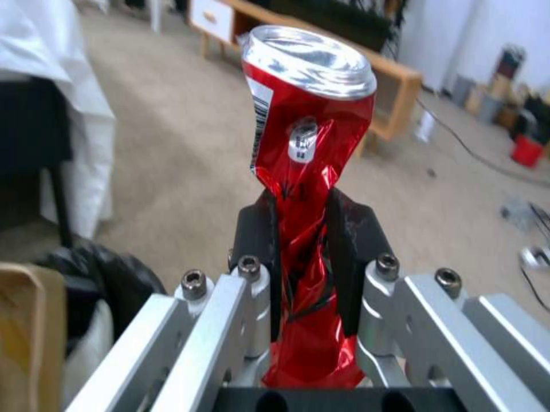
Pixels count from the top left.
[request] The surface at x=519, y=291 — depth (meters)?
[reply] 1.06 m
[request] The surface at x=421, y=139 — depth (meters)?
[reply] 2.16 m
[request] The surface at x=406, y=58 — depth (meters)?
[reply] 3.89 m
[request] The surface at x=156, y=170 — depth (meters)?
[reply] 1.07 m
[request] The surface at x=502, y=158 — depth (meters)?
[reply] 2.33 m
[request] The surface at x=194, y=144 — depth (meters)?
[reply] 1.28 m
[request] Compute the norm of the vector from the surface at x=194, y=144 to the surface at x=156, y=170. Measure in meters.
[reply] 0.25 m
